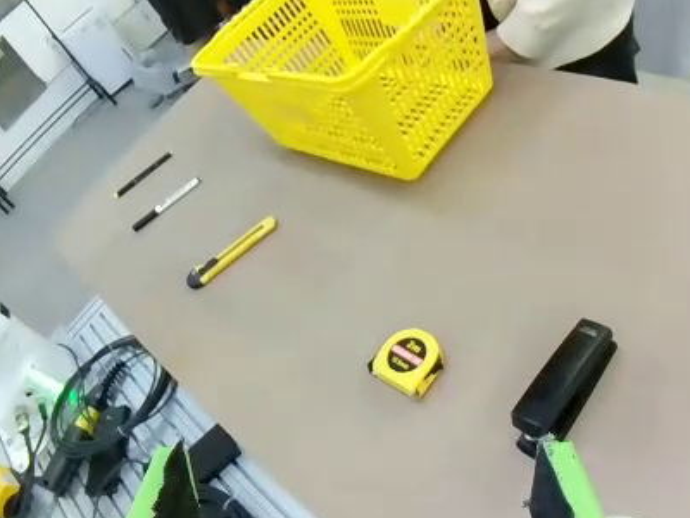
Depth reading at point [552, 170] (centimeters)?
65.7 cm
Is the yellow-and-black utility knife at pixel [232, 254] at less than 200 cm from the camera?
yes
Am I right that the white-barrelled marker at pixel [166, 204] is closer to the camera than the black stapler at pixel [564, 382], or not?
no
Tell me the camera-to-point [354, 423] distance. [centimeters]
57.8 cm
